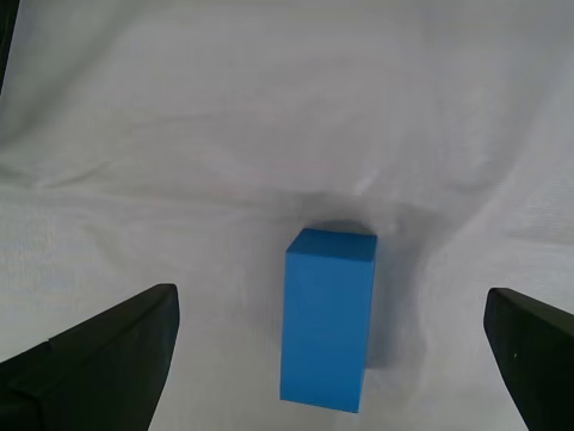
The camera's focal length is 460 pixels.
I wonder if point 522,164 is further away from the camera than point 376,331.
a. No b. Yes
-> a
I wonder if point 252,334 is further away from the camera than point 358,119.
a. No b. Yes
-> b
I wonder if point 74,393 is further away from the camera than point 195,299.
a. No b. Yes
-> a
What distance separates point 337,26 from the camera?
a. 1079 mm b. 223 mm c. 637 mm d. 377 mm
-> b
